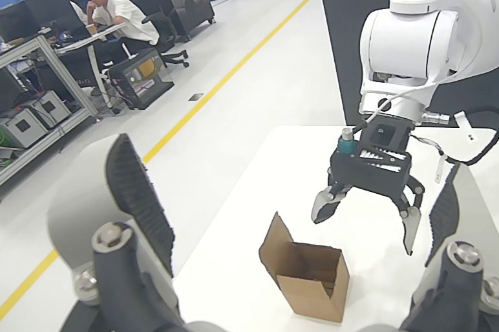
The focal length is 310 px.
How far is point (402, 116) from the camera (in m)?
0.345
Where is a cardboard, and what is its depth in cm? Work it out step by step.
Location: (315, 298)
Opposite edges: (288, 301), (321, 245)
Size in pixels = sqrt((321 - 288)^2 + (301 - 245)^2) = 65 px
Physical size: about 10.0 cm
Depth = focal length * physical size / size in pixels = 310 * 10.0 / 65 = 47.7 cm
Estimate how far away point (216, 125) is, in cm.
238.6
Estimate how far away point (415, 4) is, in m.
0.337
